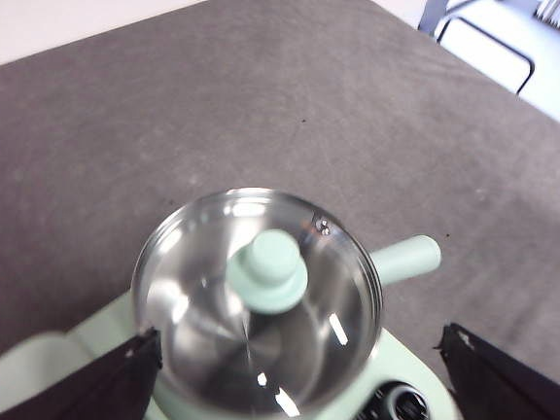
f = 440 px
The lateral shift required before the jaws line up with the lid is 26mm left.
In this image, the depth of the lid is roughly 254mm.
